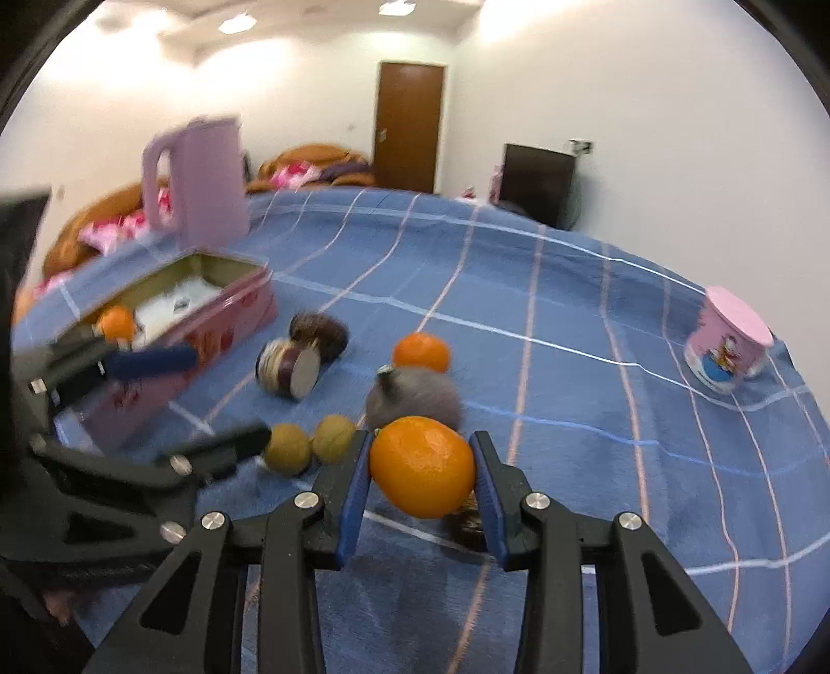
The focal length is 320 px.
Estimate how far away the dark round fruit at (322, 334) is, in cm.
22.0
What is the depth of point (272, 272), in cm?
33.2
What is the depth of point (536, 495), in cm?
7.8
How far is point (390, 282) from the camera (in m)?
0.323
